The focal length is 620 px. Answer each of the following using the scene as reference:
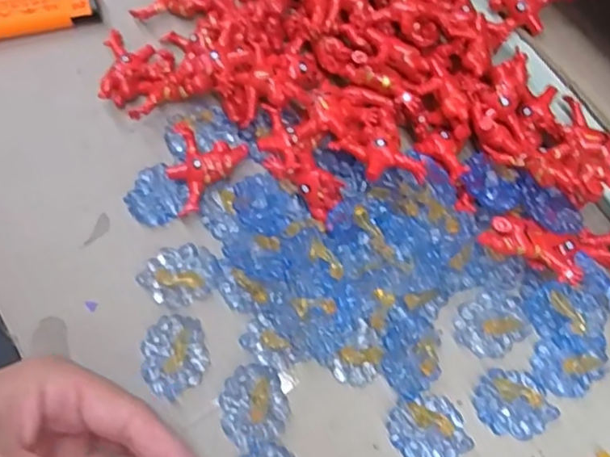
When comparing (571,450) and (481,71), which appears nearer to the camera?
(571,450)

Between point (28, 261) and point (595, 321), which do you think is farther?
point (28, 261)

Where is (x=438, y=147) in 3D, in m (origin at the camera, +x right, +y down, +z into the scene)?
(0.069, -0.042, 0.321)

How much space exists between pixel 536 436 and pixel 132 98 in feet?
0.90

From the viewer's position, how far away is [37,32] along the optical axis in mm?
374

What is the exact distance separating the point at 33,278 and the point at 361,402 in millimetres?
176

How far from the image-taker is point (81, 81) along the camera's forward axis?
0.37 metres

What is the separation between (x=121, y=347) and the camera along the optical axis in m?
0.31

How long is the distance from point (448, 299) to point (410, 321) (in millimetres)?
26

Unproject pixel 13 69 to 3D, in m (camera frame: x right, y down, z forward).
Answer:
(-0.168, -0.092, 0.371)

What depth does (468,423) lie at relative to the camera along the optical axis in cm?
29.3

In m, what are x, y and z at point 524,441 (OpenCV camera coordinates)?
(0.105, 0.101, 0.292)

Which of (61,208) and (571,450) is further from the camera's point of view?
(61,208)

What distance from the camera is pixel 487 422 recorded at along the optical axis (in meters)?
0.29

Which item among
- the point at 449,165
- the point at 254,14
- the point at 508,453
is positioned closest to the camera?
the point at 508,453

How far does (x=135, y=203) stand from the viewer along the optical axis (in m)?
0.33

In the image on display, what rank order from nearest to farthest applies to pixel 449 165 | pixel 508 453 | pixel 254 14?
pixel 508 453
pixel 449 165
pixel 254 14

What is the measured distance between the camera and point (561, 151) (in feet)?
1.03

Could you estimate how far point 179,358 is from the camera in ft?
0.98

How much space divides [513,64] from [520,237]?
99mm

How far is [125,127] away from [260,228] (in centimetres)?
10.5

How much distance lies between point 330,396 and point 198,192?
0.12m

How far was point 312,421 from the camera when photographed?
0.989ft
